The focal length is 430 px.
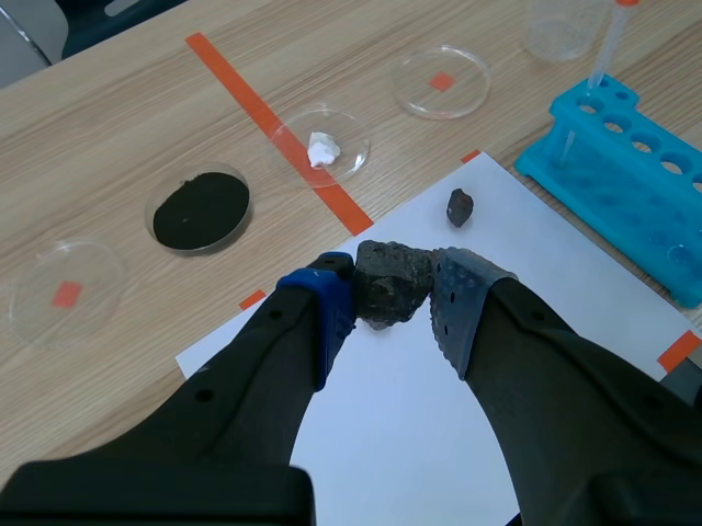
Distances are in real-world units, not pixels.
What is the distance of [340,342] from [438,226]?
222mm

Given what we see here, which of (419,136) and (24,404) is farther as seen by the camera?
(419,136)

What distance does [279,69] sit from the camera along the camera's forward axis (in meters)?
0.432

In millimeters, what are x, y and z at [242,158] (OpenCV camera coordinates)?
(-99, -100, 382)

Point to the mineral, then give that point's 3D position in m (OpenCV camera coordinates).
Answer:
[385, 281], at (0.009, 0.003, 0.127)

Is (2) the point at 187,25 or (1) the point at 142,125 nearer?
(1) the point at 142,125

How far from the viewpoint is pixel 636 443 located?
2.69 inches

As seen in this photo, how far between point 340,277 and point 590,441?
0.071 m

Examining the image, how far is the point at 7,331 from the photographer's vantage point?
0.322 meters

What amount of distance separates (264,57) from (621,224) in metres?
0.366

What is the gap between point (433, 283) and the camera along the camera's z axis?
0.133 metres

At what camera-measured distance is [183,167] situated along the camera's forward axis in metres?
0.382

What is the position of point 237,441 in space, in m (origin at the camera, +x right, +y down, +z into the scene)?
(-0.020, 0.029, 0.074)

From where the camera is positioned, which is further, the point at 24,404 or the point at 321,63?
the point at 321,63

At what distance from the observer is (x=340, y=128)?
38.7 centimetres

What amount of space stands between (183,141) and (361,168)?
0.170 meters

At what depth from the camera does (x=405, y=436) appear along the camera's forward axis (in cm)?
26.7

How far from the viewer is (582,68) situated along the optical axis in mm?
401
